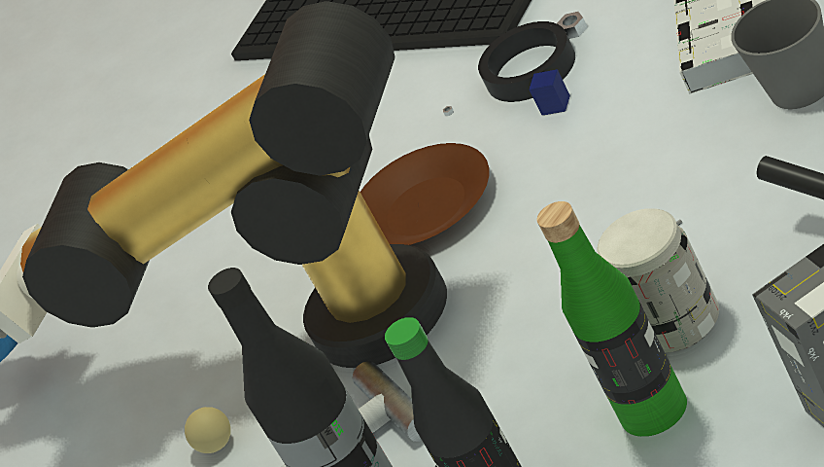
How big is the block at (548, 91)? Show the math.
Actual size ≈ 4.4 cm
Endpoints: (540, 73), (559, 112)
Apparent size = sqrt((559 - 540)^2 + (112 - 73)^2) = 43 px
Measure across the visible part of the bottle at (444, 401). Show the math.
Actual size ≈ 5.3 cm
Endpoints: (414, 419), (471, 386)
Apparent size = sqrt((471 - 414)^2 + (419 - 386)^2) = 66 px
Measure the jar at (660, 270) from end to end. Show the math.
Actual size ≈ 12.5 cm
Endpoints: (623, 216), (704, 336)
Apparent size = sqrt((704 - 623)^2 + (336 - 216)^2) = 145 px
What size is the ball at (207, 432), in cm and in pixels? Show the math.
Actual size ≈ 4.2 cm
Endpoints: (207, 407), (207, 452)
Apparent size = 452 - 407 = 45 px
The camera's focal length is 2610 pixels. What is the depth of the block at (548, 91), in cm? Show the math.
Distance from the camera = focal length * actual size / apparent size = 2610 * 4.4 / 43 = 267.1 cm
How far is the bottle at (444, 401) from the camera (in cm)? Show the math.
Distance from the camera = focal length * actual size / apparent size = 2610 * 5.3 / 66 = 209.6 cm
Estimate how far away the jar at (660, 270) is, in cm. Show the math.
Distance from the camera = focal length * actual size / apparent size = 2610 * 12.5 / 145 = 225.0 cm
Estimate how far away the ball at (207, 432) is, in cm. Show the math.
Distance from the camera = focal length * actual size / apparent size = 2610 * 4.2 / 45 = 243.6 cm
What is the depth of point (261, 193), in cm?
230.3
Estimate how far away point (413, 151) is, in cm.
261.0
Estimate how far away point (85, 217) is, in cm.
236.6
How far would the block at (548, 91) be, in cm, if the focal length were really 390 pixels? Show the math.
Distance from the camera = focal length * actual size / apparent size = 390 * 4.4 / 43 = 39.9 cm
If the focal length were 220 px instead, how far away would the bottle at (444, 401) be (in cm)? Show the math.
Distance from the camera = focal length * actual size / apparent size = 220 * 5.3 / 66 = 17.7 cm
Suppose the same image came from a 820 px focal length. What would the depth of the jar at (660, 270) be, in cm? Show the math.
Distance from the camera = focal length * actual size / apparent size = 820 * 12.5 / 145 = 70.7 cm
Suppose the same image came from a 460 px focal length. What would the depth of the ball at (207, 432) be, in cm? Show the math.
Distance from the camera = focal length * actual size / apparent size = 460 * 4.2 / 45 = 42.9 cm
